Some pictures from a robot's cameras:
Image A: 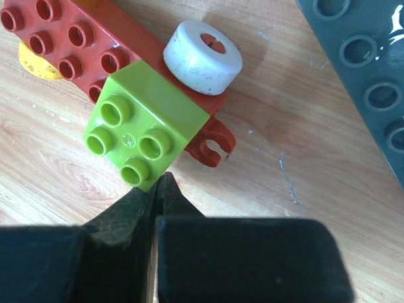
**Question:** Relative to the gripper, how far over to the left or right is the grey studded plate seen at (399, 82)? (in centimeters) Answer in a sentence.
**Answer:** I'd say 7.3 cm right.

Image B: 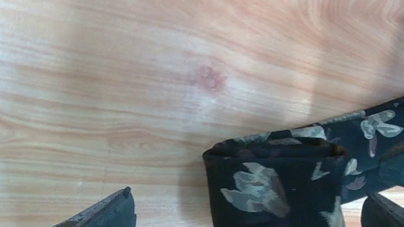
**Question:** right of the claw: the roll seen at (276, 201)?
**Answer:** Yes

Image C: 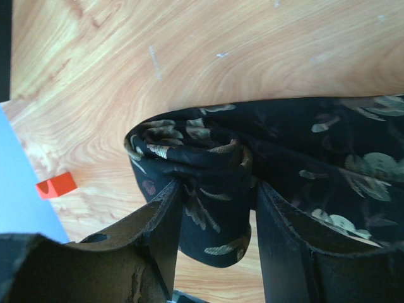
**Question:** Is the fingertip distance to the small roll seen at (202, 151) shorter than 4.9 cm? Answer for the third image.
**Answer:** Yes

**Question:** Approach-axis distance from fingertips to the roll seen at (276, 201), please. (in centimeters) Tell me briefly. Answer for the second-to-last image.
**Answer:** Close to 1.3 cm.

